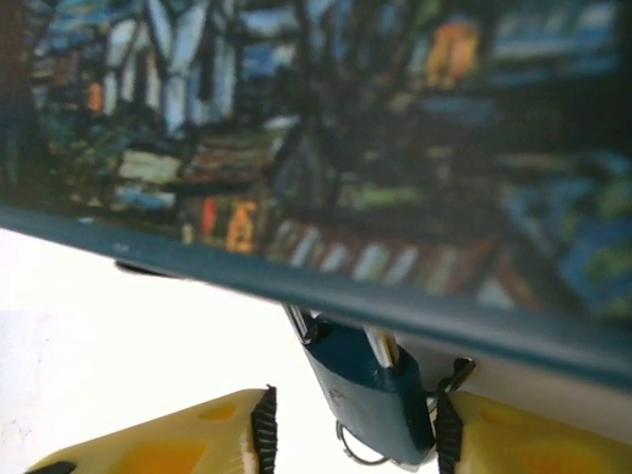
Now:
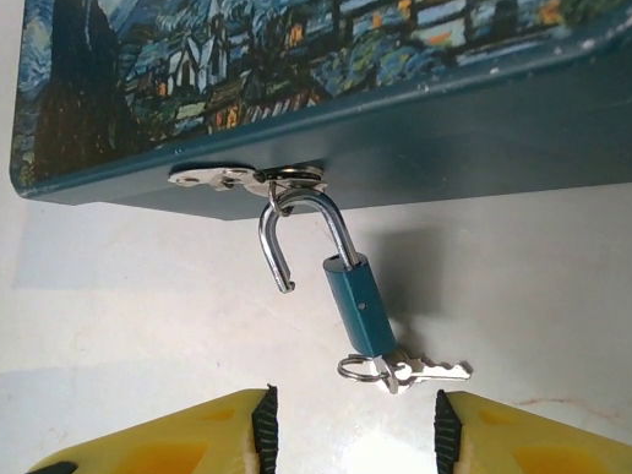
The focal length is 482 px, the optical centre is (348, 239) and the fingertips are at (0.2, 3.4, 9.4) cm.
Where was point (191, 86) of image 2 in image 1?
[151, 111]
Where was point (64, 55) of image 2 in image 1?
out of view
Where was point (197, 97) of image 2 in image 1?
[163, 142]
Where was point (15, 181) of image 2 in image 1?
out of view
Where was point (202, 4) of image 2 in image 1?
out of view
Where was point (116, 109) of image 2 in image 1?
[20, 110]
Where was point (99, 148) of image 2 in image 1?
out of view
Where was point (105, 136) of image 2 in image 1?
[3, 155]
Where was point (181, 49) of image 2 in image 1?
[135, 16]
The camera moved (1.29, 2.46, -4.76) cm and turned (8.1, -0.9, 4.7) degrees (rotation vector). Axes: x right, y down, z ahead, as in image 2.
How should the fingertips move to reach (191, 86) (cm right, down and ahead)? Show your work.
Match in image 1: (151, 111)
Lens distortion: small
Without the rotation = (151, 111) rotated by (-8.1, 0.9, -4.7) degrees = (158, 198)
Shift in y = 198 − 86 = 112 px
Pixels from centre = 198 − 239 = -41 px
Depth = (focal length × move down − pixels from centre × move ahead) / shift = (482 × 2.46 − (-41) × (-4.76)) / 112 = (1185.72 − 195.16) / 112 = 990.56 / 112 = 8.8 cm
Right of the camera = (x − centre x) × depth / focal length = (191 − 348) × 8.8 / 482 = -2.9 cm
Down from the camera = (y − centre y) × depth / focal length = (86 − 239) × 8.8 / 482 = -2.8 cm
From the fingertips = (right, down, depth) − fingertips = (-2.9, -2.8, 8.8) − (0.2, 3.4, 9.4) = (-3.1, -6.2, -0.6) cm
Would the fingertips close on that exact spot? no
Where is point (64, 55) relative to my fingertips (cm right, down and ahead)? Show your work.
Match in image 1: out of view, so can't triangulate
Depth ≈ 12.7 cm
Right of the camera = (x − centre x) × depth / focal length = (64 − 348) × 12.7 / 482 = -7.5 cm
Down from the camera = (y − centre y) × depth / focal length = (55 − 239) × 12.7 / 482 = -4.8 cm
From the fingertips = (right, down, depth) − fingertips = (-7.5, -4.8, 12.7) − (0.2, 3.4, 9.4) = (-7.7, -8.2, 3.3) cm
Would the fingertips close on that exact spot? no
